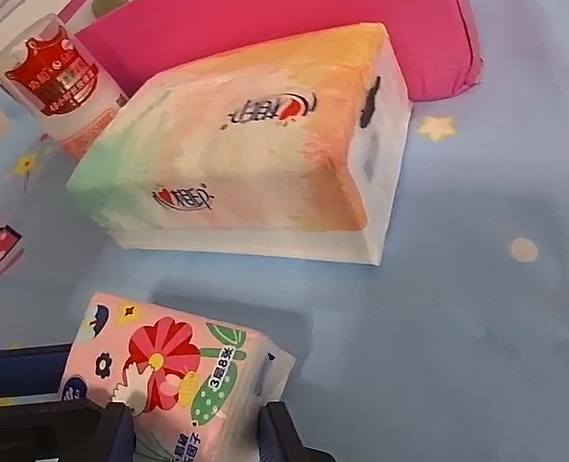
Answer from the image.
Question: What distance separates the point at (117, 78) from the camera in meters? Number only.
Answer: 0.229

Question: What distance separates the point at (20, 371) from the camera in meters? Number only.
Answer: 0.136

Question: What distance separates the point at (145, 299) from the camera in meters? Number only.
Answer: 0.189

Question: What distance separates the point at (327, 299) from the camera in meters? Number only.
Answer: 0.151

